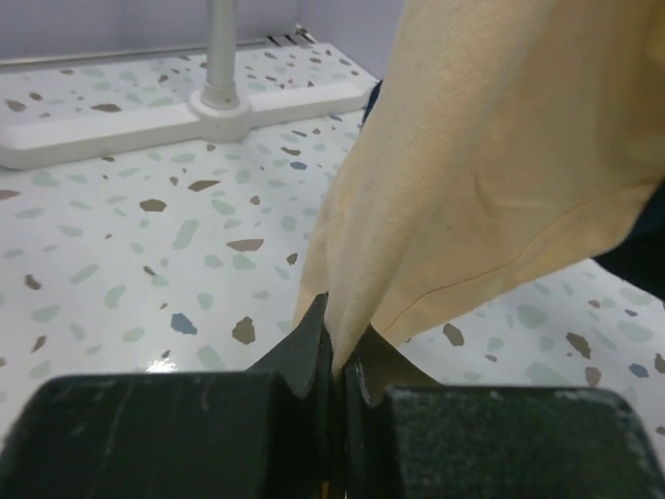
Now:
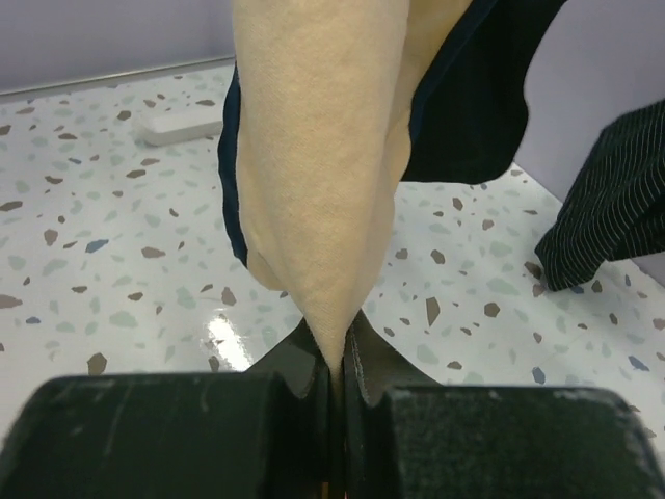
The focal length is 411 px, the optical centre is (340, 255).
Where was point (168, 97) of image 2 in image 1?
[48, 97]
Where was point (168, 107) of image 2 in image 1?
[46, 112]
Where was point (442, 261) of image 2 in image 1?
[460, 341]
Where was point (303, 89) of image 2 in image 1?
moved
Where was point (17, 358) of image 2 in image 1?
out of view
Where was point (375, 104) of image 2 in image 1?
moved
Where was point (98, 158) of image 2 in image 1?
out of view
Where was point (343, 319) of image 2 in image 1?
moved
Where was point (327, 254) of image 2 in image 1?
moved
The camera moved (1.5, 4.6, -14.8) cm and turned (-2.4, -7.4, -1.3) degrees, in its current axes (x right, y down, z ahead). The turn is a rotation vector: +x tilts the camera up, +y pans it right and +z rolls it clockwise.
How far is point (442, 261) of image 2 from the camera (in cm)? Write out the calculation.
In image 1: (460, 341)
Lens distortion: small
With the camera's turn undone = (460, 341) rotated by (2.4, 7.4, 1.3) degrees = (517, 330)
Parallax in x = 517 − 442 = 75 px
Pixels from centre = 517 − 340 = 177 px
Depth = (focal length × move right − pixels from centre × move ahead) ÷ parallax = (411 × 1.5 − 177 × (-14.8)) ÷ 75 = (616.5 − (-2619.6)) ÷ 75 = 3236.1 ÷ 75 = 43.1 cm
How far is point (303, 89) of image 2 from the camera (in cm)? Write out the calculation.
In image 1: it moved, so can't triangulate
Estimated depth ≈ 7.9 cm
